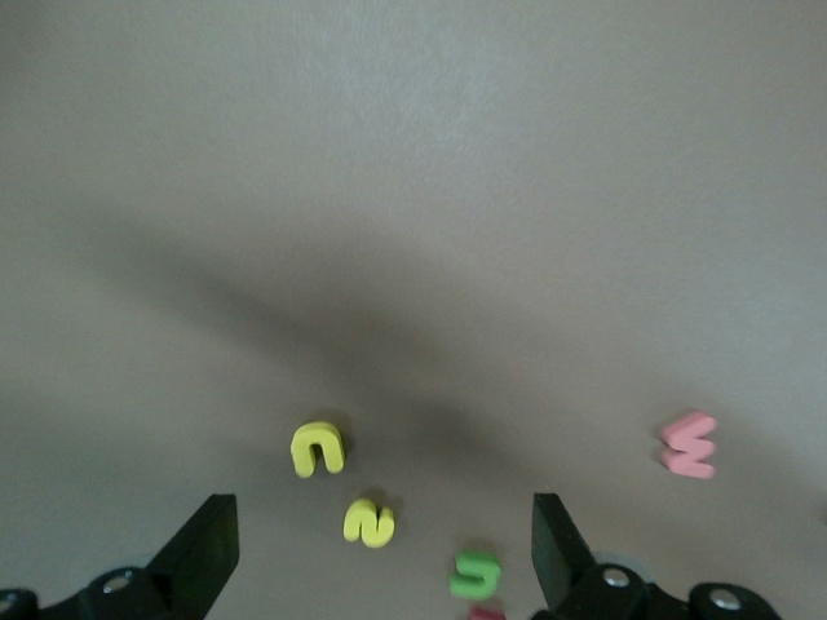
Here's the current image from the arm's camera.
Setting something down next to the green arch at pixel <476, 571> but not between the yellow arch at pixel <318, 432> and the green arch at pixel <476, 571>, which side of the green arch at pixel <476, 571> should it go, left or right? Answer: right
If the picture were mirrored top-to-bottom, would the green arch at pixel <476, 571> then sit nearer the bottom edge than the yellow arch at pixel <318, 432>? Answer: no
Suppose the green arch at pixel <476, 571> and the yellow arch at pixel <318, 432> trade spots. Would the green arch at pixel <476, 571> then be the one farther left in the image? Answer: yes
Cropping slivers off the image's upper edge, which object is lost sooner, the green arch at pixel <476, 571> or the yellow arch at pixel <318, 432>? Answer: the yellow arch
